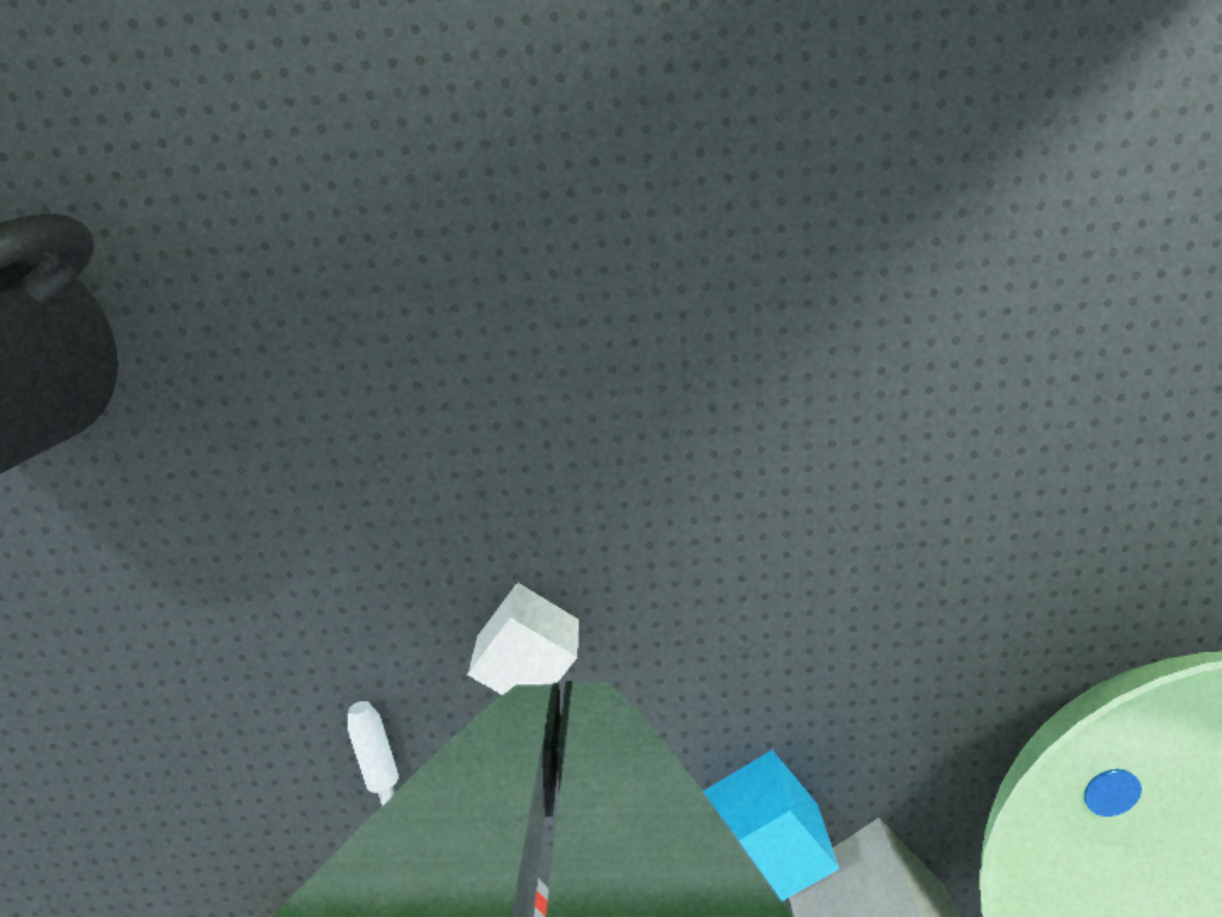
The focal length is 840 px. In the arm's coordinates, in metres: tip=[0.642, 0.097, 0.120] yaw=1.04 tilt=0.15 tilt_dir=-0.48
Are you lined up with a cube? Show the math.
Cube: pixel (525, 642)
Where the gripper would land: (584, 404)
Gap right in the image ≈ -0.023 m
Gap up in the image ≈ -0.081 m
Image right, in the arm's axes = (cos(yaw), sin(yaw)) = (cos(1.04), sin(1.04)) = (0.506, 0.862)
Image up, in the arm's axes = (-sin(yaw), cos(yaw)) = (-0.862, 0.506)
Move = gap right × image right + gap up × image up = -0.023 × (0.506, 0.862) + (-0.081) × (-0.862, 0.506) = (0.058, -0.061) m
New position = tip + move = (0.642, 0.097) + (0.058, -0.061) = (0.700, 0.036) m
Distance to move = √(0.058² + (-0.061)²) = 0.084 m
Lined up (within 0.02 m)? 0.084 ≥ 0.02, so no
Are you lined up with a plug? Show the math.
Plug: pixel (372, 749)
Where the gripper would land: (584, 404)
Gap right in the image ≈ -0.089 m
Gap up in the image ≈ -0.138 m
Image right, in the arm's axes = (cos(yaw), sin(yaw)) = (cos(1.04), sin(1.04)) = (0.506, 0.862)
Image up, in the arm's axes = (-sin(yaw), cos(yaw)) = (-0.862, 0.506)
Move = gap right × image right + gap up × image up = -0.089 × (0.506, 0.862) + (-0.138) × (-0.862, 0.506) = (0.074, -0.147) m
New position = tip + move = (0.642, 0.097) + (0.074, -0.147) = (0.716, -0.050) m
Distance to move = √(0.074² + (-0.147)²) = 0.165 m
Lined up (within 0.02 m)? 0.165 ≥ 0.02, so no
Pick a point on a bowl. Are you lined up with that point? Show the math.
Bowl: pixel (1131, 846)
Where the gripper would land: (584, 404)
Gap right in the image ≈ 0.234 m
Gap up in the image ≈ -0.206 m
Image right, in the arm's axes = (cos(yaw), sin(yaw)) = (cos(1.04), sin(1.04)) = (0.506, 0.862)
Image up, in the arm's axes = (-sin(yaw), cos(yaw)) = (-0.862, 0.506)
Move = gap right × image right + gap up × image up = 0.234 × (0.506, 0.862) + (-0.206) × (-0.862, 0.506) = (0.296, 0.097) m
New position = tip + move = (0.642, 0.097) + (0.296, 0.097) = (0.938, 0.194) m
Distance to move = √(0.296² + 0.097²) = 0.311 m
Lined up (within 0.02 m)? 0.311 ≥ 0.02, so no
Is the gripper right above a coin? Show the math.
Coin: pixel (1112, 792)
Where the gripper would land: (584, 404)
Gap right in the image ≈ 0.219 m
Gap up in the image ≈ -0.174 m
Image right, in the arm's axes = (cos(yaw), sin(yaw)) = (cos(1.04), sin(1.04)) = (0.506, 0.862)
Image up, in the arm's axes = (-sin(yaw), cos(yaw)) = (-0.862, 0.506)
Move = gap right × image right + gap up × image up = 0.219 × (0.506, 0.862) + (-0.174) × (-0.862, 0.506) = (0.261, 0.101) m
New position = tip + move = (0.642, 0.097) + (0.261, 0.101) = (0.903, 0.198) m
Distance to move = √(0.261² + 0.101²) = 0.280 m
Lined up (within 0.02 m)? 0.280 ≥ 0.02, so no
